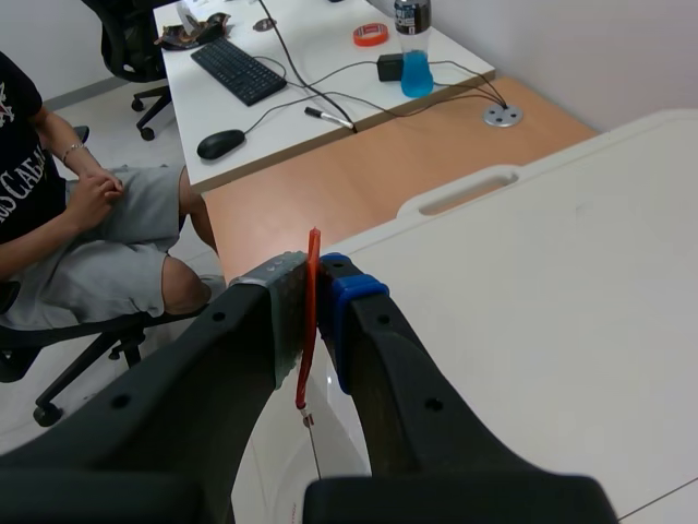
For this image, determine the depth of the surface at x=121, y=397. Give it in mm.

Depth: 64 millimetres.

Can you tell how far the surface at x=560, y=245 is from the camera (mm)?

354 millimetres from the camera.

What's the 3D distance the surface at x=152, y=26 to the surface at x=664, y=377 (mm)?

It's about 2342 millimetres.

What is the distance between the camera and the surface at x=152, y=26 (mm)?

Maybe 1957 millimetres.

